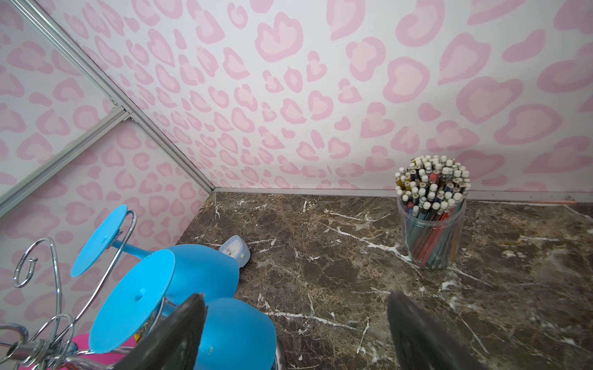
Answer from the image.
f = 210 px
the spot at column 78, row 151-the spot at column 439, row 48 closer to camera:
the spot at column 439, row 48
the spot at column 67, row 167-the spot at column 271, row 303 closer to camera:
the spot at column 271, row 303
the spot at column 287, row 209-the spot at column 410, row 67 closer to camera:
the spot at column 410, row 67
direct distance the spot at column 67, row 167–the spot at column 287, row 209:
0.631m
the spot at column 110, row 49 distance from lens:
0.548m
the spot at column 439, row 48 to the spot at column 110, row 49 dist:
0.755m
